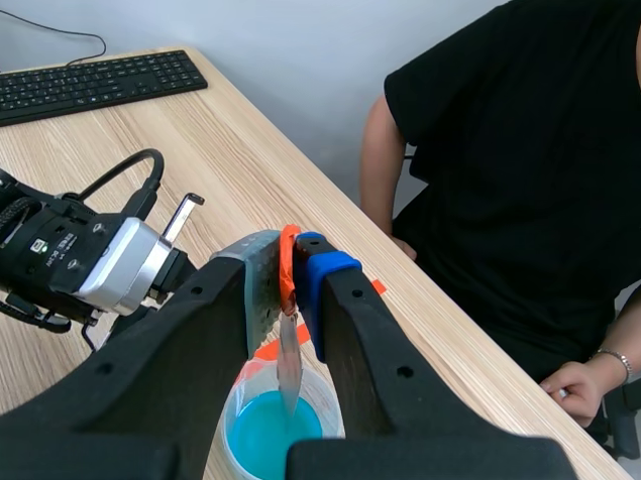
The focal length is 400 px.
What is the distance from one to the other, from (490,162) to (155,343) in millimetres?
610

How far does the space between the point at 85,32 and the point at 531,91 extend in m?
0.834

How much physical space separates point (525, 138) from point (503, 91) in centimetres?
7.6

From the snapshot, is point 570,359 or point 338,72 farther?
point 338,72

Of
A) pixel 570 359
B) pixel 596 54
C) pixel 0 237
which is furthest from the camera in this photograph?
pixel 570 359

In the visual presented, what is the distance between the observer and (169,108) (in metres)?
0.667

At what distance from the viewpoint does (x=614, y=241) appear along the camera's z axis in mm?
541

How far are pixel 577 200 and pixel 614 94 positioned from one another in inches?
5.50

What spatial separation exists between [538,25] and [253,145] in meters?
0.441

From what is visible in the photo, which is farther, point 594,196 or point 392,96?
point 392,96

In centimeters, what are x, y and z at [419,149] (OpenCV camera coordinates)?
(18.9, -17.3, 75.2)

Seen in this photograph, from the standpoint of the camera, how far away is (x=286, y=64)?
813 millimetres

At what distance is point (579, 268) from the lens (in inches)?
22.85

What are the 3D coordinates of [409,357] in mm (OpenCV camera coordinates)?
(15, 20, 68)

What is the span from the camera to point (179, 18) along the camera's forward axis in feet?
2.492

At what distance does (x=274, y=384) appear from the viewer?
407 millimetres

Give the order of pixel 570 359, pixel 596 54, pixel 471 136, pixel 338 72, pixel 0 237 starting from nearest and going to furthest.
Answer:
pixel 0 237 → pixel 596 54 → pixel 471 136 → pixel 570 359 → pixel 338 72

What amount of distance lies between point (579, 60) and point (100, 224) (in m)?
0.577

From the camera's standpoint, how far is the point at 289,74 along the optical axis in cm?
82.8

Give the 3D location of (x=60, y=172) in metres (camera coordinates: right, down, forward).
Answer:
(-0.357, -0.092, 0.541)

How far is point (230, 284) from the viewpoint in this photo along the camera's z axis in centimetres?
9.2

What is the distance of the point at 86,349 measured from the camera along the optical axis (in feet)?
1.314

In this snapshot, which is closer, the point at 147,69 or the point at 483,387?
the point at 483,387
